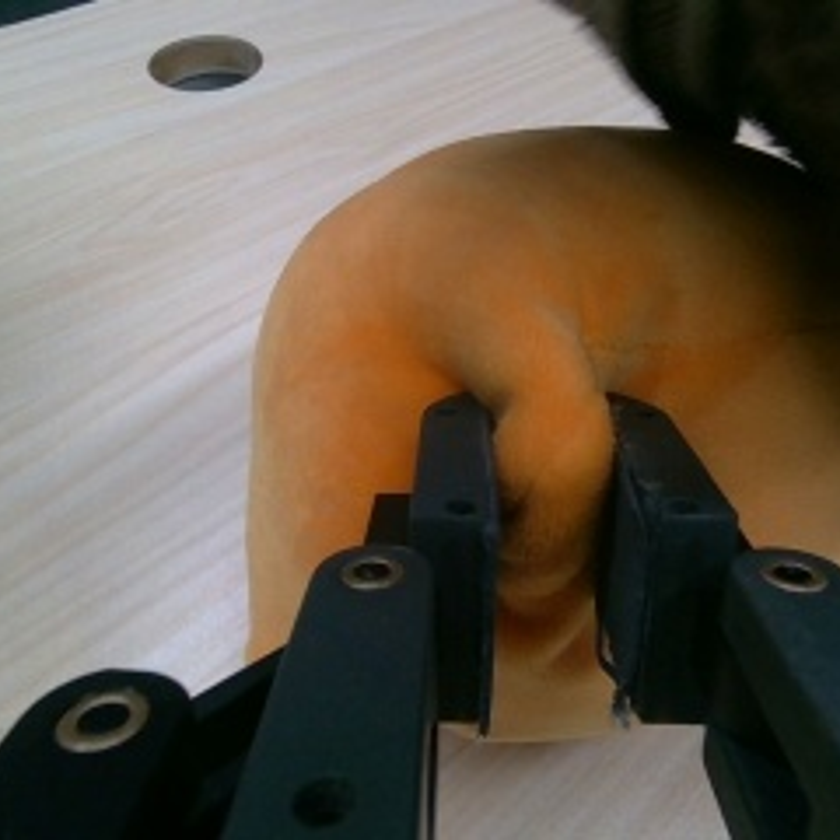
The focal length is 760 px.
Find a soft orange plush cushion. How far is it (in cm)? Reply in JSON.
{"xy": [561, 267], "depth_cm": 9.6}
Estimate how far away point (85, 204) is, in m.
0.273
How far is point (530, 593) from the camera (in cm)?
9.6
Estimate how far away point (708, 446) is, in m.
0.107
